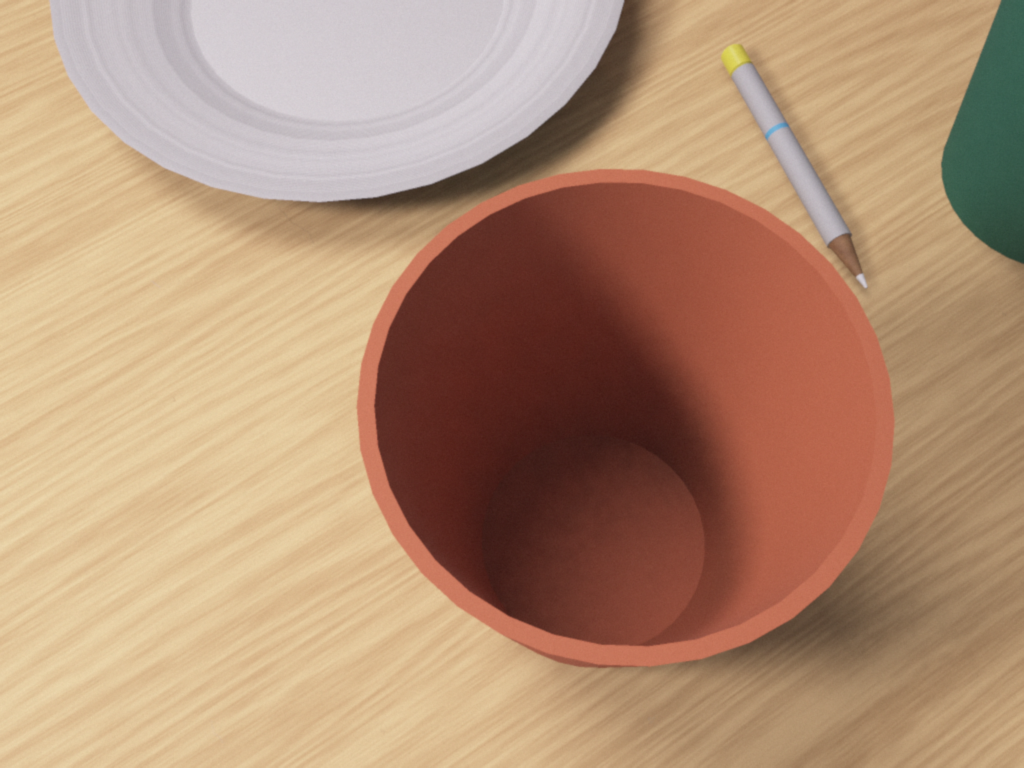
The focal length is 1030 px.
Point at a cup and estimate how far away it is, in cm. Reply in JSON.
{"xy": [625, 418], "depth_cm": 26.9}
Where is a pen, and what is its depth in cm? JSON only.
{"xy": [792, 158], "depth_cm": 30.9}
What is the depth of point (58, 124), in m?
0.33
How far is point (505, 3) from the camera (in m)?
0.34
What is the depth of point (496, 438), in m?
0.26
